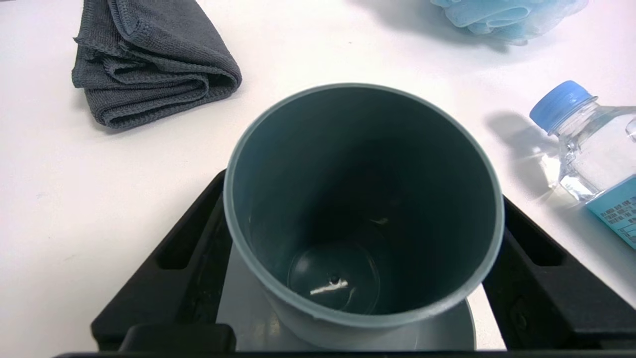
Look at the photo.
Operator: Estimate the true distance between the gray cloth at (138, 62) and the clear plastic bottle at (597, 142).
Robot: ~28.4 cm.
